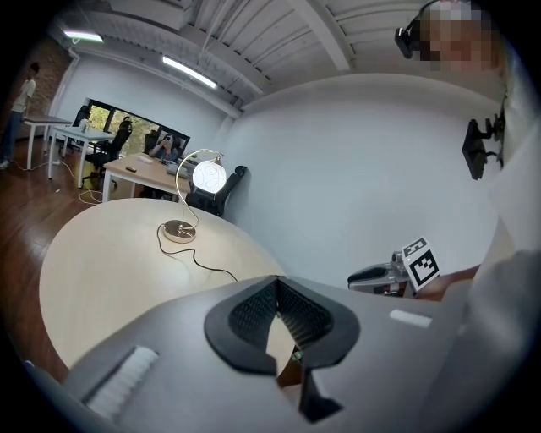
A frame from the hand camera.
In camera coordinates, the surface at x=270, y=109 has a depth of 1836mm.
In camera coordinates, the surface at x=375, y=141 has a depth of 722mm.
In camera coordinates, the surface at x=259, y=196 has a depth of 1476mm.
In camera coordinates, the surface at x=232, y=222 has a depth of 1761mm.
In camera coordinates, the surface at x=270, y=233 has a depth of 1238mm.
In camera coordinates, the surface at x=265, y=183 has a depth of 1470mm.
